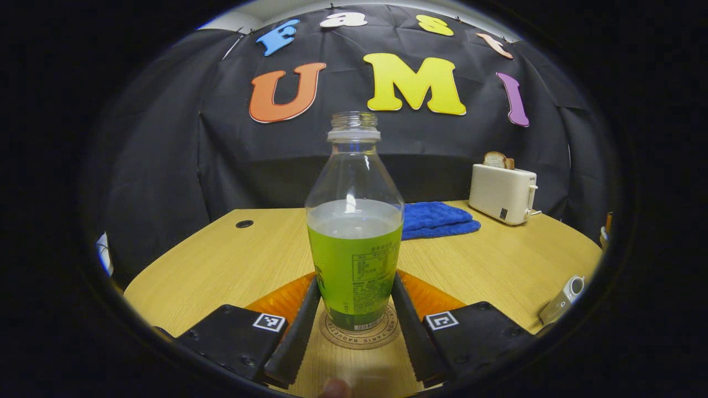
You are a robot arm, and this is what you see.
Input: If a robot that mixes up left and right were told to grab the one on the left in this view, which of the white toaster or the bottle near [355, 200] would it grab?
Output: The white toaster.
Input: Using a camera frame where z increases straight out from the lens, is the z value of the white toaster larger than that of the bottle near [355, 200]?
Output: Yes.
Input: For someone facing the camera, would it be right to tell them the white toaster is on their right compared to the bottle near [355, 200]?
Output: No.
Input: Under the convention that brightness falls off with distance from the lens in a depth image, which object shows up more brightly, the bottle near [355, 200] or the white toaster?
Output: The bottle.
